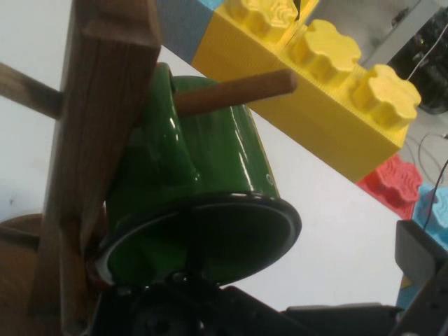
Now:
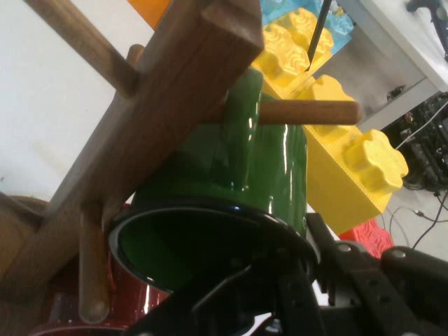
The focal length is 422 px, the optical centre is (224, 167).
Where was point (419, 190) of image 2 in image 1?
[443, 112]
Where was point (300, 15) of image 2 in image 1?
out of view
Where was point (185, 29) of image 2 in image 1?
[76, 48]
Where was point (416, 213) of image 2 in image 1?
[444, 137]
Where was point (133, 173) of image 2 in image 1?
[92, 186]
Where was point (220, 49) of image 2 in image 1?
[117, 58]
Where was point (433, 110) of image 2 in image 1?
[442, 27]
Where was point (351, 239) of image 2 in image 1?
[376, 180]
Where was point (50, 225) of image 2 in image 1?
[43, 245]
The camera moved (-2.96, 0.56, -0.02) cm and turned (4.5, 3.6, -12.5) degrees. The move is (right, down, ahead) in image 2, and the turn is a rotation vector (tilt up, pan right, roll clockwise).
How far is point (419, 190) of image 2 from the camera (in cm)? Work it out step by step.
In image 1: (443, 112)
Lens distortion: small
Corrected for the turn = (443, 112) rotated by (-4.5, -3.6, 12.5) degrees = (413, 190)
Disparity in x = 413 − 419 = -6 px, too small to triangulate
Depth ≈ 194.5 cm
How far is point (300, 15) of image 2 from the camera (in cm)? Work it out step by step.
In image 1: out of view, so can't triangulate
Depth ≈ 101.1 cm
